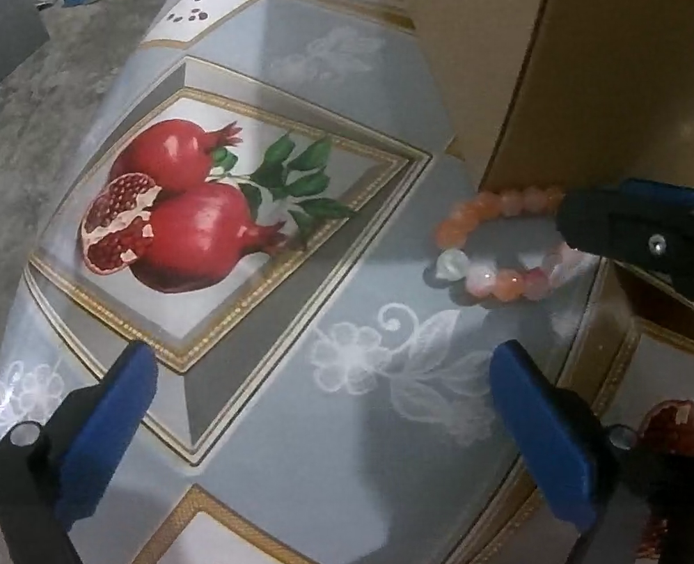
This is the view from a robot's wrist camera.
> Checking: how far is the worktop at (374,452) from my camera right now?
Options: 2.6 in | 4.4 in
4.4 in
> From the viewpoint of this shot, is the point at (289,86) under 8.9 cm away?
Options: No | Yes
No
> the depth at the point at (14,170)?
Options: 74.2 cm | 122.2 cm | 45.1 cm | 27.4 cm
74.2 cm
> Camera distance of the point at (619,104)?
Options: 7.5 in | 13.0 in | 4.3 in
4.3 in
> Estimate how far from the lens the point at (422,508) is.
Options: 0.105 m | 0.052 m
0.105 m
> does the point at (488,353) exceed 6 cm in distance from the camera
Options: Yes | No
Yes
